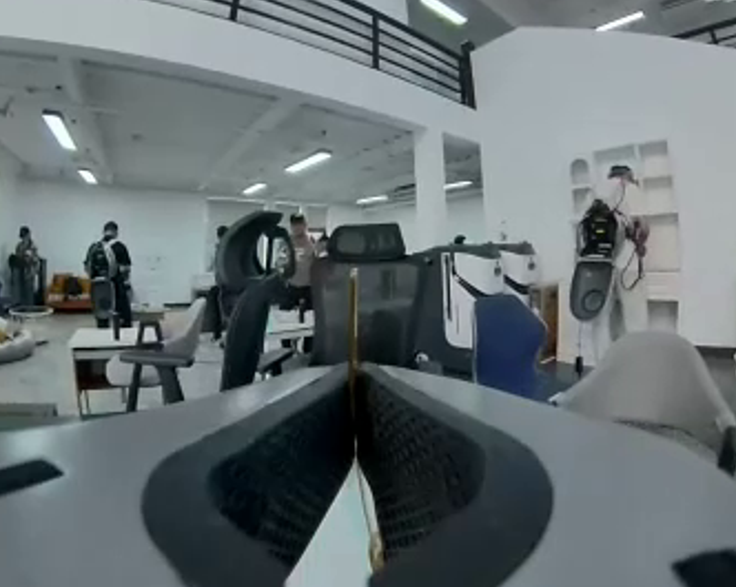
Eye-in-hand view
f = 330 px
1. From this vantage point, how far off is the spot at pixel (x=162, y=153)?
roughly 4123 millimetres
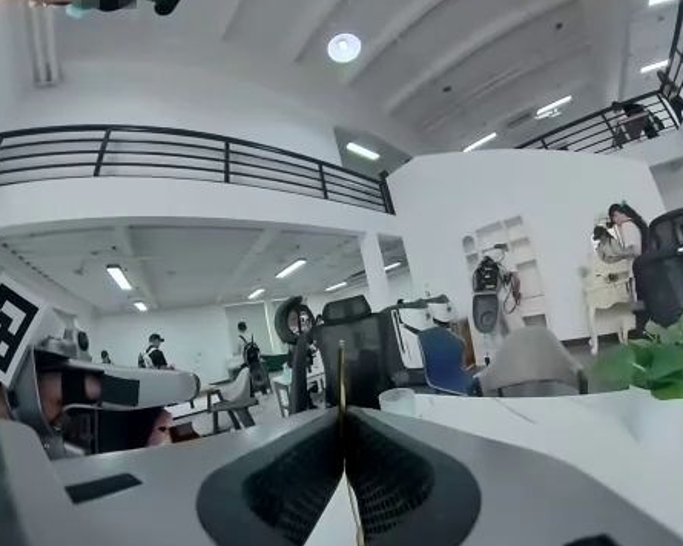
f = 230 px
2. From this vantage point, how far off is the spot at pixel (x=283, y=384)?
roughly 2296 millimetres
